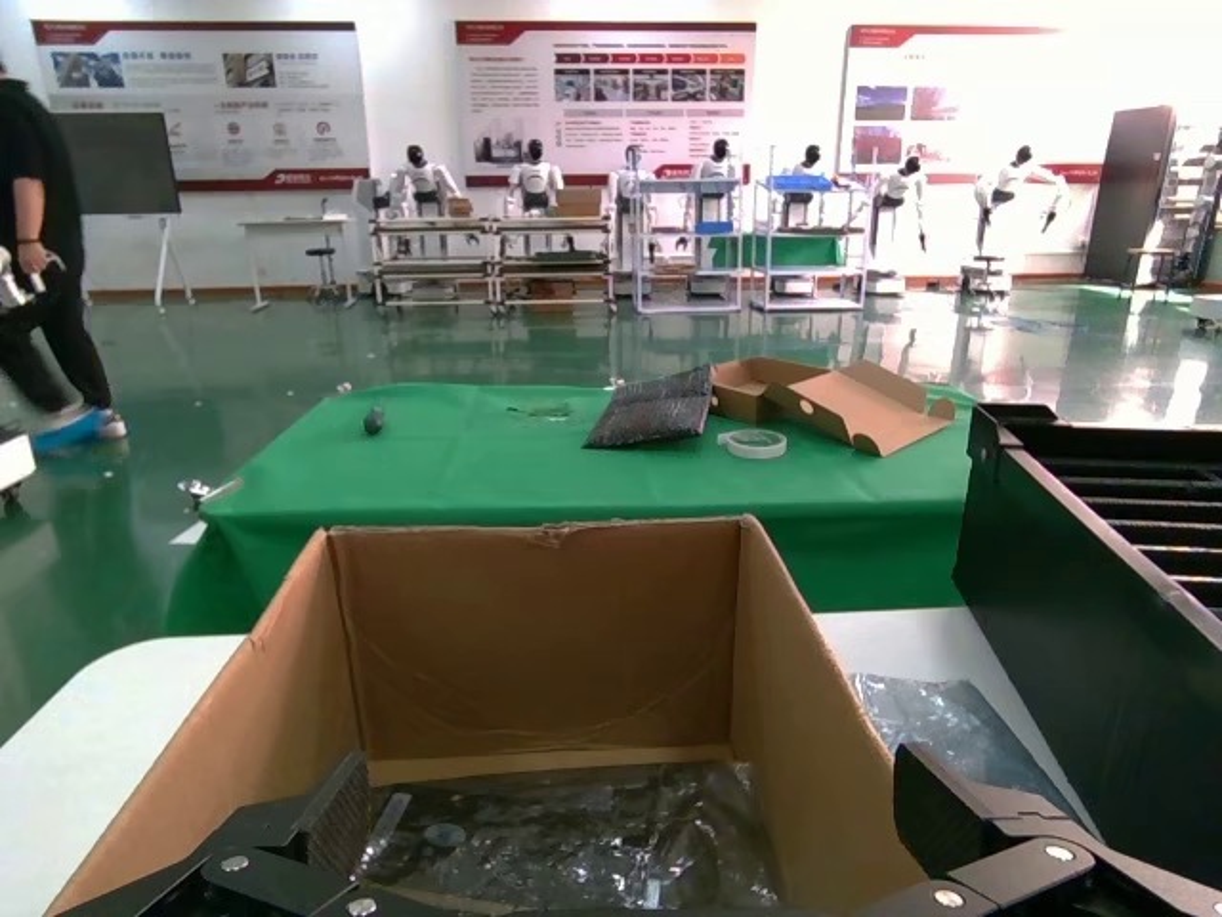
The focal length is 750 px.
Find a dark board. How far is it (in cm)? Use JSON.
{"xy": [121, 151], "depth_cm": 629.8}
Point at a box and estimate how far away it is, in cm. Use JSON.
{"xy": [863, 405], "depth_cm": 119.9}
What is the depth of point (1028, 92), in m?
7.540
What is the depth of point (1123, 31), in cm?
738.8
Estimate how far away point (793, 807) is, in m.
0.341
